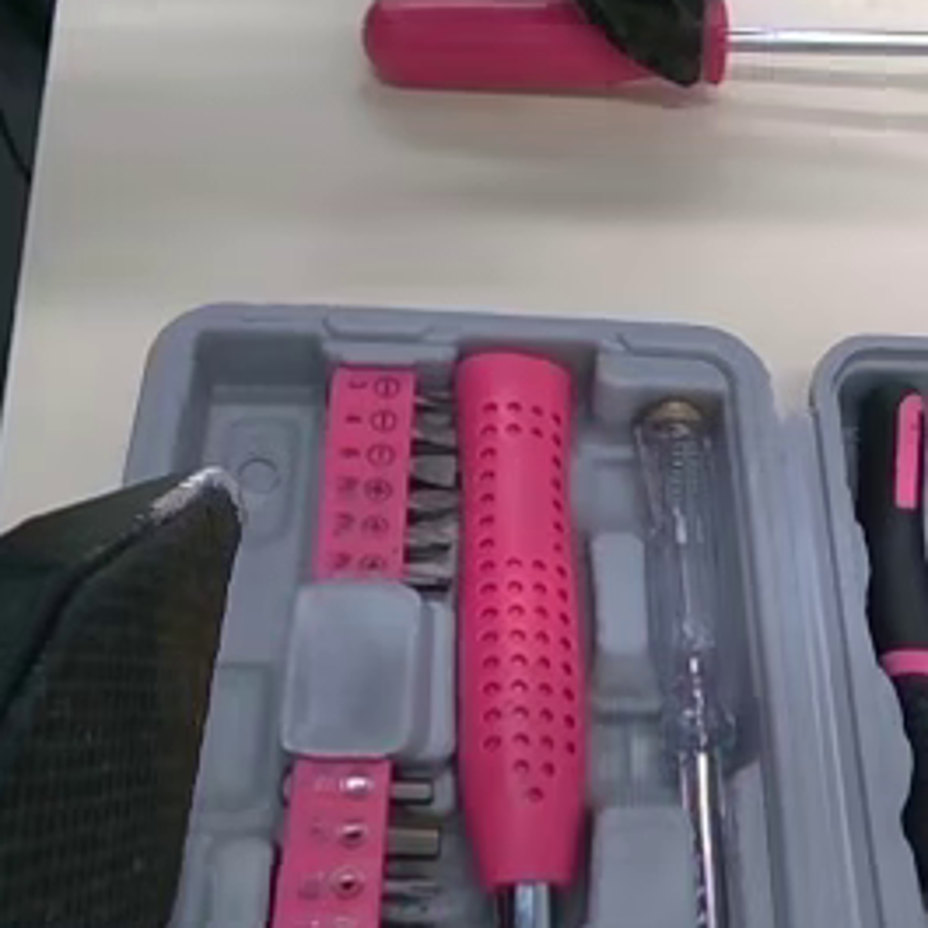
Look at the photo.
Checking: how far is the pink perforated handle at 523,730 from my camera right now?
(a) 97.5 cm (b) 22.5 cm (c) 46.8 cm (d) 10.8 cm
(b) 22.5 cm
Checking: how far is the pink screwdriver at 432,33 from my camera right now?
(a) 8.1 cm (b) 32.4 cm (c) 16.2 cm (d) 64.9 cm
(b) 32.4 cm
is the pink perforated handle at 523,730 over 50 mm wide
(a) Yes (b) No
(b) No
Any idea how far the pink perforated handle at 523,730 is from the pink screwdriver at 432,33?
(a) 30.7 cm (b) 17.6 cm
(b) 17.6 cm
